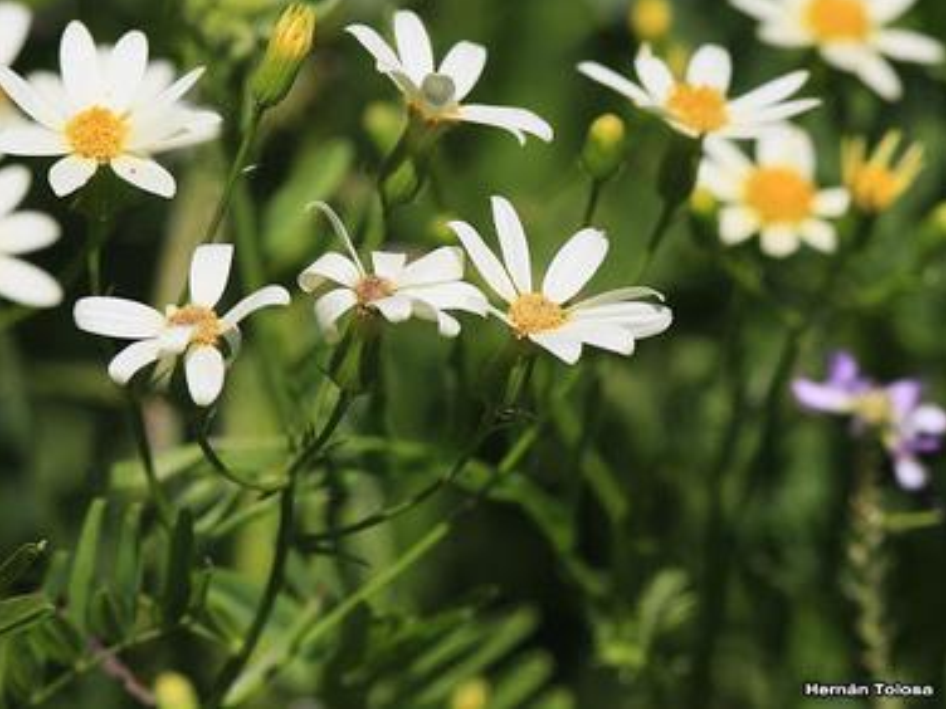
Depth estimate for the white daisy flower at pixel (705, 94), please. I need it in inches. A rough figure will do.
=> 15
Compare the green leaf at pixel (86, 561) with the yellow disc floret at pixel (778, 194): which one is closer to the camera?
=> green leaf
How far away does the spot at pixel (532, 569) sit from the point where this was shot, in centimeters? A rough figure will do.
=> 50
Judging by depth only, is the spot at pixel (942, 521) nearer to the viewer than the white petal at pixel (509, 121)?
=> No.
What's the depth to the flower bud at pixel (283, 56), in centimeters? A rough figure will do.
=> 34
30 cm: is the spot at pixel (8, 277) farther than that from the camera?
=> Yes.
